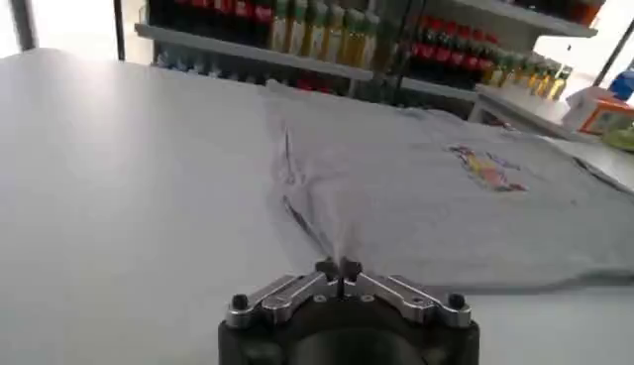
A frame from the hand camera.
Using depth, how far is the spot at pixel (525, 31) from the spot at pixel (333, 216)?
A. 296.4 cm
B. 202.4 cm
B. 202.4 cm
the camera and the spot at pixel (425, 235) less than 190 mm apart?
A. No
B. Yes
A. No
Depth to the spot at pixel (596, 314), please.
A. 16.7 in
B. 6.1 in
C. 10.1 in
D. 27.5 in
C. 10.1 in
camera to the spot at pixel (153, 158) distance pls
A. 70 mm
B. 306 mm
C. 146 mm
B. 306 mm
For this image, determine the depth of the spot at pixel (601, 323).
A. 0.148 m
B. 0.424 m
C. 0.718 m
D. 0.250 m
D. 0.250 m
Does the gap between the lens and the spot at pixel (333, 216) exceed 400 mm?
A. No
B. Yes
A. No
